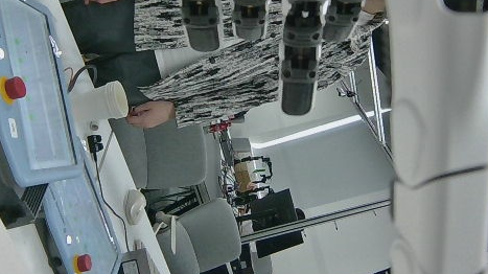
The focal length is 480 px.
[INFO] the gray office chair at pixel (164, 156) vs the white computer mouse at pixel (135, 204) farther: The gray office chair
